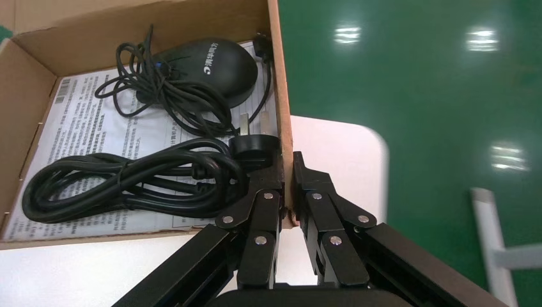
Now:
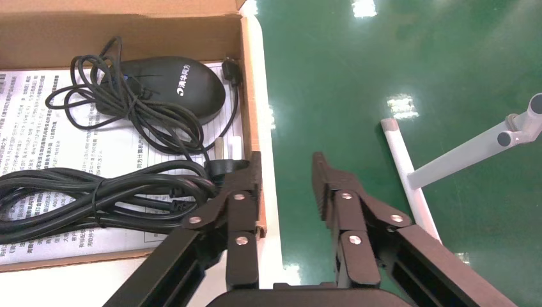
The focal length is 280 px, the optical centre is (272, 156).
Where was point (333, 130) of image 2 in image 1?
[421, 188]
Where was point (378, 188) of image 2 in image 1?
[456, 255]
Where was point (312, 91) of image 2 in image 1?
[406, 147]
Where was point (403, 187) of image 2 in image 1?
[483, 260]
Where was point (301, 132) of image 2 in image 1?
[388, 183]
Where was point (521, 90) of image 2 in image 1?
out of view
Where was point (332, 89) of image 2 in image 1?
[426, 148]
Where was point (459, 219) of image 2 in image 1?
out of view
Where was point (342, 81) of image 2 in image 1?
[439, 142]
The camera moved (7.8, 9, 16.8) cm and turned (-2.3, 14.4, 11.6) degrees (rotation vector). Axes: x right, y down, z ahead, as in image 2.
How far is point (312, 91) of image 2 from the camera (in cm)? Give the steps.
Match in image 1: (406, 147)
Lens distortion: small
Corrected for the turn = (406, 147) rotated by (2.3, -14.4, -11.6) degrees = (323, 119)
Disparity in y = 119 - 91 = 28 px
Pixels from centre = 119 - 156 = -37 px
Depth = (focal length × move down - pixels from centre × move ahead) / disparity = (280 × 9 - (-37) × 16.8) / 28 = (2520 - (-621.6)) / 28 = 3141.6 / 28 = 112.2 cm
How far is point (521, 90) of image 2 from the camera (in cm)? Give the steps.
Match in image 1: out of view, so can't triangulate
Depth by eye ≈ 125.2 cm
